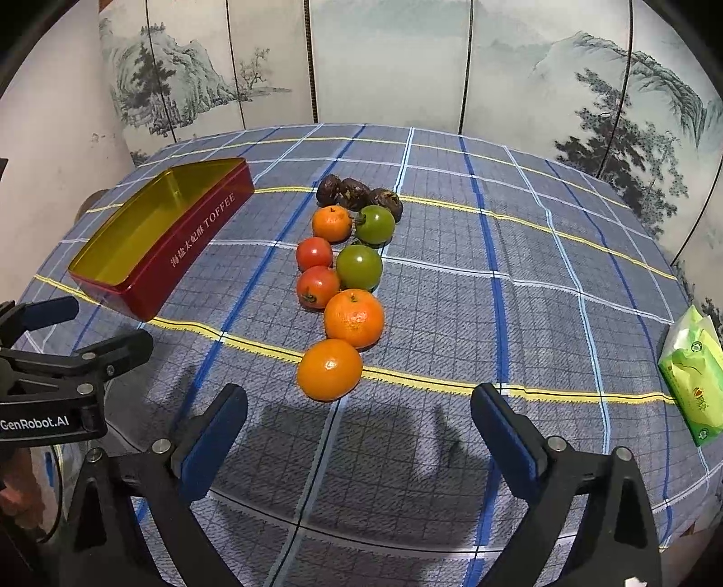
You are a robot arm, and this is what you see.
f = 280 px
Identify whichever of point column 135, row 291 and point column 418, row 146 lies farther from the camera. Return JSON. -> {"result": "point column 418, row 146"}
Compare point column 406, row 488 with point column 305, row 340: which one is closer to the camera? Return JSON. -> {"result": "point column 406, row 488"}
How far is point column 315, row 166 away from point column 190, row 375? Give it in cm. Return JSON. -> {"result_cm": 33.6}
Tell me the distance from the viewpoint to point column 190, row 375. Give it in cm. Return JSON. -> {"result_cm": 17.6}
how far away is point column 498, row 520 from the camera in this shot
Give it in cm. Return JSON. -> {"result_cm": 11.2}
Estimate the distance that separates point column 135, row 291 and point column 498, row 520. Give it in cm. Return JSON. -> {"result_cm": 31.8}
Distance, point column 418, row 146 to point column 305, row 340? Give it in cm. Return JSON. -> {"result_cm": 41.3}
